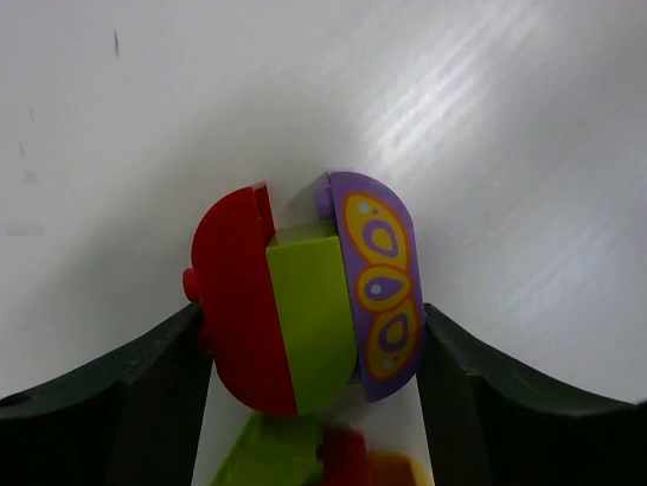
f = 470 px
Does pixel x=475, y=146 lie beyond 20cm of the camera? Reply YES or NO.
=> NO
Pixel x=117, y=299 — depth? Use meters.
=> 0.151m
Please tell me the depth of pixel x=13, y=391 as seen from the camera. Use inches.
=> 6.2in
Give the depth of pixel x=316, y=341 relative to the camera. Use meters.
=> 0.121m
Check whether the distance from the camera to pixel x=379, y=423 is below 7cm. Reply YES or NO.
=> NO
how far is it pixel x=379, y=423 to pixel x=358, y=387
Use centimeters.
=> 1.6cm
